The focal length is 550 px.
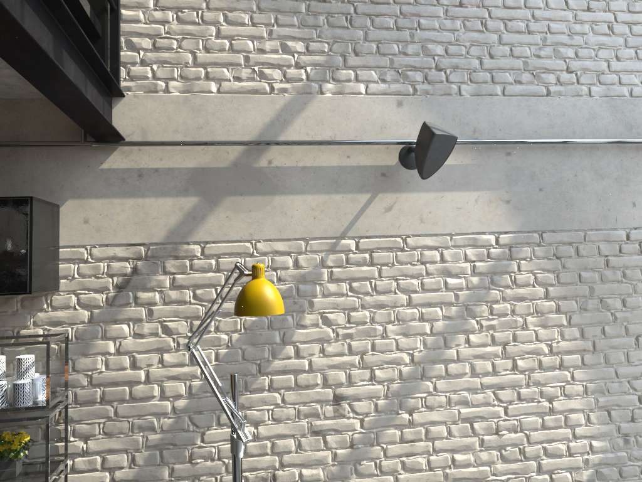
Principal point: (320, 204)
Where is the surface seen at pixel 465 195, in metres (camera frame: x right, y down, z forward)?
(0.81, -0.05, 3.11)

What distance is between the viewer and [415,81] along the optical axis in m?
3.14

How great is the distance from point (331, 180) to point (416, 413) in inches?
52.0

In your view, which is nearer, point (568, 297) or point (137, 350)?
point (137, 350)

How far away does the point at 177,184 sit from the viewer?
2.88 meters

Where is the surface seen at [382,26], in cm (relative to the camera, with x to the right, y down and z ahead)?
(35, -101, 314)

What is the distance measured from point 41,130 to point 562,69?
2.92 m

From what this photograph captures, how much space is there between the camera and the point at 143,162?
286 centimetres

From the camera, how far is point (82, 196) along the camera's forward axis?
2.80 meters

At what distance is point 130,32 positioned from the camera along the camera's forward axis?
2.92 m

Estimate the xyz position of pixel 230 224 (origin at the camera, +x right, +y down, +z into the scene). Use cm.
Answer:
(-47, 10, 290)

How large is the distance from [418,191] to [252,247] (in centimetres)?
96

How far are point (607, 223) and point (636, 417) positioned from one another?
1099 millimetres

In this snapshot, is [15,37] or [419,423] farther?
[419,423]

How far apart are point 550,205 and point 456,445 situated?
1427 mm

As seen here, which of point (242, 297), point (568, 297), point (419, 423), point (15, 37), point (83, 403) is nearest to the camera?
point (15, 37)

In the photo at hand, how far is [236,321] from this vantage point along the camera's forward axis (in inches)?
112

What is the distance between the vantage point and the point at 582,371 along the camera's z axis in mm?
3118

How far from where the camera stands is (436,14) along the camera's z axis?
3.20m

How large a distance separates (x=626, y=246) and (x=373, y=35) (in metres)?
1.91

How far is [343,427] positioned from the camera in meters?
2.88

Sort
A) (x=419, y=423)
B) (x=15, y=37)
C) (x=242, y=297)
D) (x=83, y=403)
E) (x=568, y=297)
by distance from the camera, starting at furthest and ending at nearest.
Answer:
(x=568, y=297), (x=419, y=423), (x=83, y=403), (x=242, y=297), (x=15, y=37)

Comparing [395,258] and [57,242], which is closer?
[57,242]
